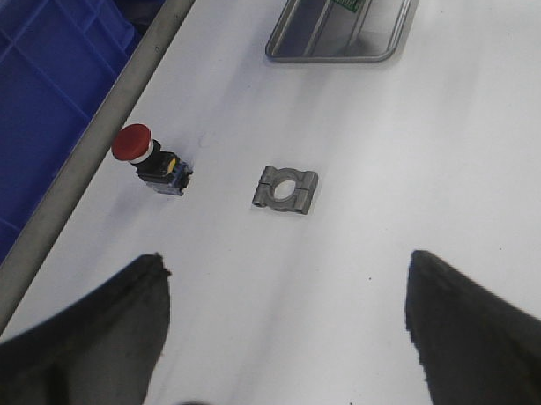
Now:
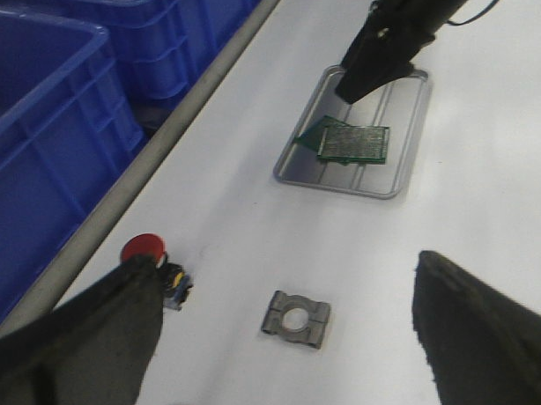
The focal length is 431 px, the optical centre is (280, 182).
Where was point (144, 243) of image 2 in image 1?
[133, 134]
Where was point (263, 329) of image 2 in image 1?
[253, 202]
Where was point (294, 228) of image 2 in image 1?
[286, 105]
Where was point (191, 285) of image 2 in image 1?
[191, 172]
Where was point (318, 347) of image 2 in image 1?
[305, 212]
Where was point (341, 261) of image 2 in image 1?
[331, 132]
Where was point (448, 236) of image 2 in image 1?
[444, 90]
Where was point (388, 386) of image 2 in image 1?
[369, 240]
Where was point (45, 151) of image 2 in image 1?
[30, 56]
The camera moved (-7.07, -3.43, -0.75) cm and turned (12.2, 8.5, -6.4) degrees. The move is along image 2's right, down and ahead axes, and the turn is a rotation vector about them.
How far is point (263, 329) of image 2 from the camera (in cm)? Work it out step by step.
Match in image 1: (253, 202)
Lens distortion: small
Corrected for the turn = (253, 202) rotated by (-12.2, -8.5, 6.4) degrees = (178, 291)
Disparity in x = 178 - 263 = -85 px
Pixels from centre = 178 - 280 = -102 px
Depth = (focal length · move right - pixels from centre · move ahead) / disparity = (431 · (-7.07) - (-102) · (-0.75)) / (-85) = (-3047.17 - 76.5) / (-85) = -3123.67 / (-85) = 36.7 cm
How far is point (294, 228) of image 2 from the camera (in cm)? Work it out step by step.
Match in image 1: (286, 105)
Lens distortion: small
Corrected for the turn = (286, 105) rotated by (-12.2, -8.5, 6.4) degrees = (225, 195)
Disparity in x = 225 - 294 = -69 px
Pixels from centre = 225 - 280 = -55 px
Depth = (focal length · move right - pixels from centre · move ahead) / disparity = (431 · (-7.07) - (-55) · (-0.75)) / (-69) = (-3047.17 - 41.25) / (-69) = -3088.42 / (-69) = 44.8 cm
